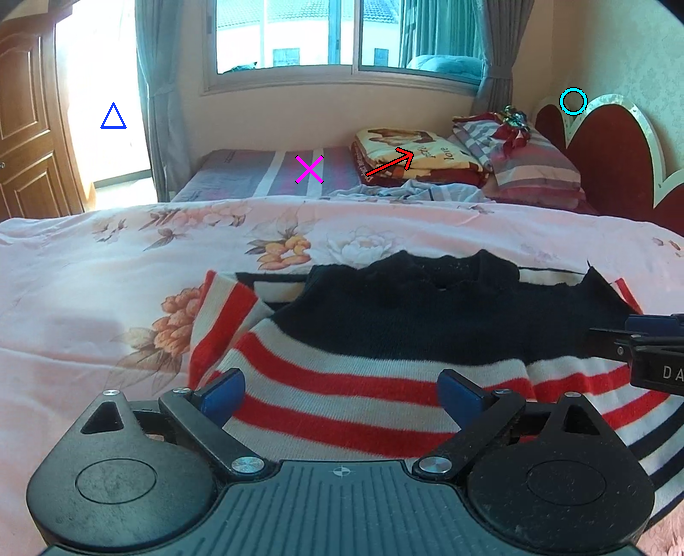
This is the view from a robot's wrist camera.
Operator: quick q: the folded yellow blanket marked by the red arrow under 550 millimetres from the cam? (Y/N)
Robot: N
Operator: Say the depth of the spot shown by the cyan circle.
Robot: About 1183 millimetres
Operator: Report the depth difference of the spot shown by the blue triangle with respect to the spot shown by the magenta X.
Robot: About 664 millimetres
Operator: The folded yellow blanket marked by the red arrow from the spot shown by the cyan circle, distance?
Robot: About 1153 millimetres
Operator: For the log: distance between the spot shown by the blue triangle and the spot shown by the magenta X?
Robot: About 2327 millimetres
